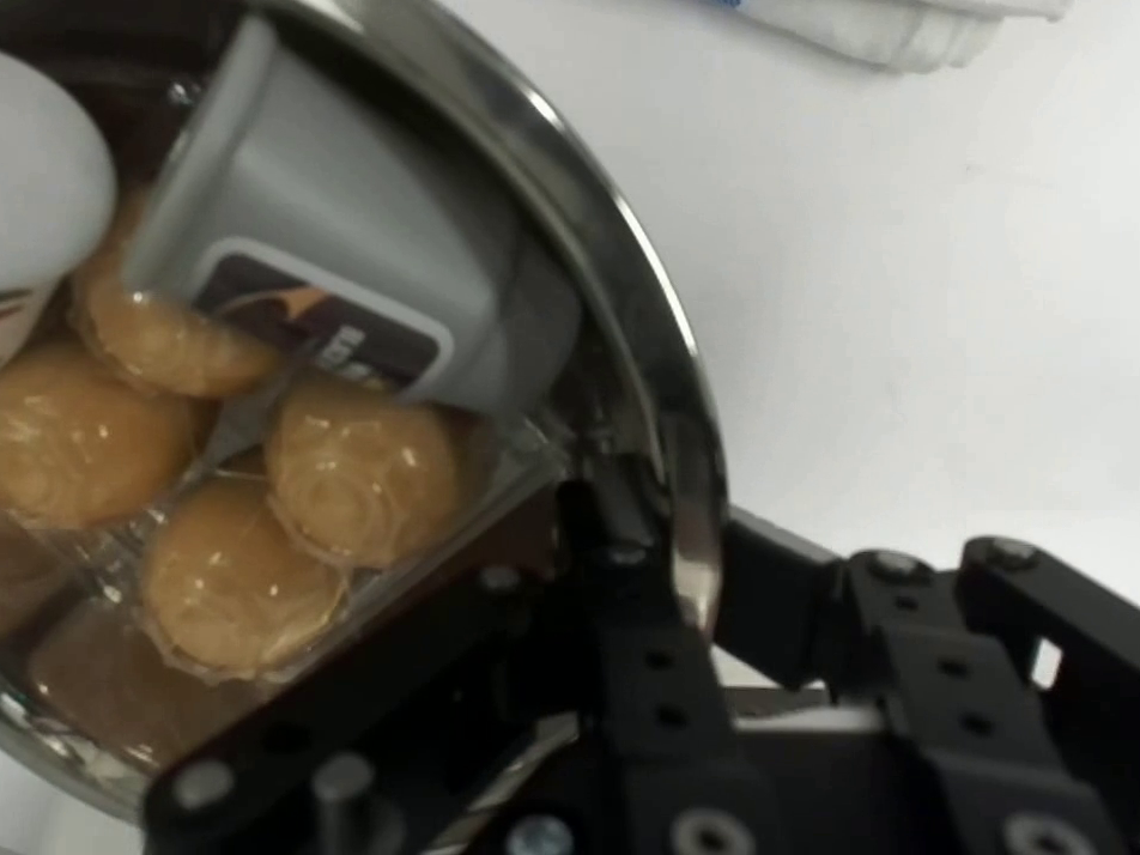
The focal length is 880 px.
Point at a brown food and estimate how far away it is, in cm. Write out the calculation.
Location: (82, 446)
Endpoints: (39, 524), (113, 377)
Apparent size = √((113 - 39)² + (524 - 377)²) = 165 px
True size ≈ 3.6 cm
Distance from the camera = focal length · true size / apparent size = 880 · 3.6 / 165 = 19.2 cm
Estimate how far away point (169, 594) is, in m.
0.19
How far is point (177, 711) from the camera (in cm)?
20.9
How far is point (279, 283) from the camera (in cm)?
13.8
